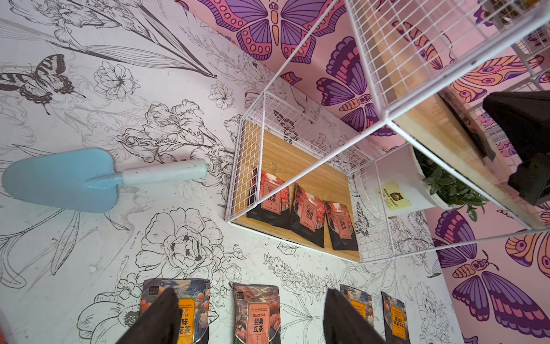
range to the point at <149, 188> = 266 millimetres
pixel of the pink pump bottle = can't see any pink pump bottle
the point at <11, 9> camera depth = 242 millimetres
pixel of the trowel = <62, 179>
